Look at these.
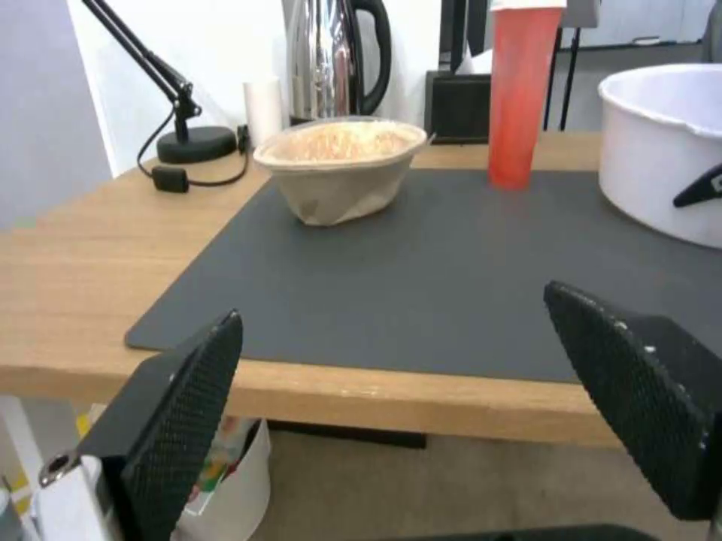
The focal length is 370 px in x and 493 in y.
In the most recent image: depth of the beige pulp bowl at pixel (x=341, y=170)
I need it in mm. 371
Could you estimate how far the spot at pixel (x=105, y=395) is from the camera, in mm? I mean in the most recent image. 265
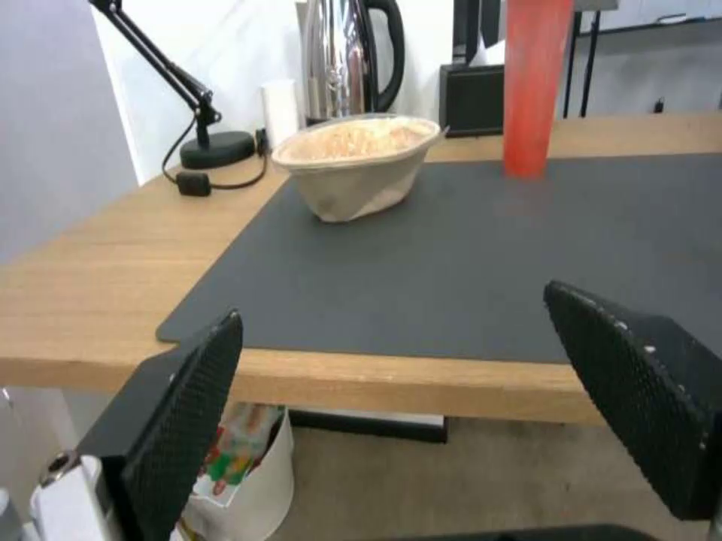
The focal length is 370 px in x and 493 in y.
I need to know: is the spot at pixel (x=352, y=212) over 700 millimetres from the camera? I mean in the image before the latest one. No.
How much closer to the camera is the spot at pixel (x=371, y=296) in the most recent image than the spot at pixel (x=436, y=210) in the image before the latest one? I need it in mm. 143
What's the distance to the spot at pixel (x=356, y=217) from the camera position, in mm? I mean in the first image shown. 445
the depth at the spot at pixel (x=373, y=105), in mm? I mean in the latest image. 764
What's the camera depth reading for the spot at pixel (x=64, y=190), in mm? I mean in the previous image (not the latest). 907
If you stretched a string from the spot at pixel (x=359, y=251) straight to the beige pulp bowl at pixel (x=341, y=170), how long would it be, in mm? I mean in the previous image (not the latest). 65
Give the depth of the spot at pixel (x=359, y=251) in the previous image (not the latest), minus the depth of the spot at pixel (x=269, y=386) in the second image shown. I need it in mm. 123
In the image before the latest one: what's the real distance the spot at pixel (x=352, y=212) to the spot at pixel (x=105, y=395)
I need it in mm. 270
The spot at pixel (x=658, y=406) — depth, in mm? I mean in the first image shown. 77
